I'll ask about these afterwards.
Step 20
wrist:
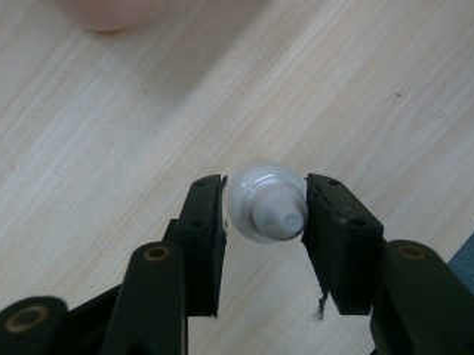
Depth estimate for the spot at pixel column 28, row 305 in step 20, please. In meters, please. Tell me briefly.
Around 0.055 m.

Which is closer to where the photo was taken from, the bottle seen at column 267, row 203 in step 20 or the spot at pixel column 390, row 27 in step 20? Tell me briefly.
Should be the bottle seen at column 267, row 203 in step 20.

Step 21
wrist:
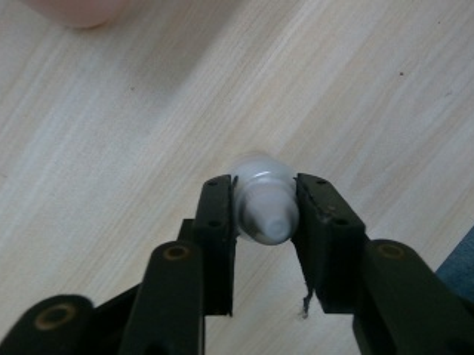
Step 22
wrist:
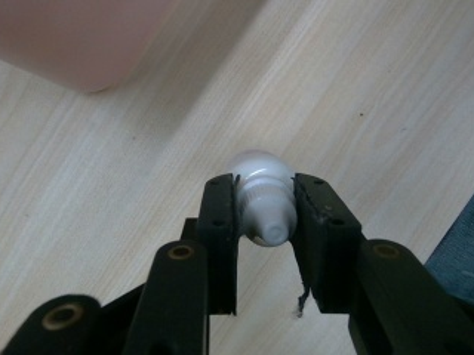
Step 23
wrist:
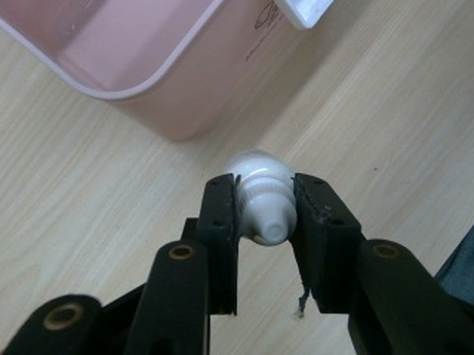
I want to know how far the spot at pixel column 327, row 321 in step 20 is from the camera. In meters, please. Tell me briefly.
I'd estimate 0.177 m.

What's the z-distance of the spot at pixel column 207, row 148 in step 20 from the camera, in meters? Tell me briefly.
The camera is 0.166 m from the spot at pixel column 207, row 148 in step 20.

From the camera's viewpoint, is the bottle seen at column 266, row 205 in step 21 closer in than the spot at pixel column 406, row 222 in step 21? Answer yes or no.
yes

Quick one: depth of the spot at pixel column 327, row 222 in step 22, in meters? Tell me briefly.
It's roughly 0.066 m from the lens.

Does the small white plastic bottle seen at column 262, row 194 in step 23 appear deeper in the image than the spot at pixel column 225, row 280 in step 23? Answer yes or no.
yes

